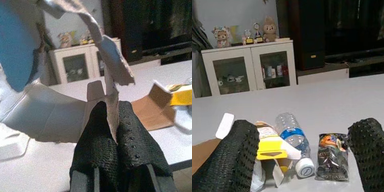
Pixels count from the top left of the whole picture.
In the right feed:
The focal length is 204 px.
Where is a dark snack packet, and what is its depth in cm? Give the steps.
Position in the image: (333, 156)
Edge pixels: (317, 157), (348, 157)
Span in pixels = 348 - 317 = 31 px
Real span ≈ 4.7 cm
Distance from the camera = focal length × real span / span in pixels = 204 × 4.7 / 31 = 30.9 cm
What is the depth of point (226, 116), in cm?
40.1
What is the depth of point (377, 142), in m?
0.080
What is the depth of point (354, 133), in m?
0.098
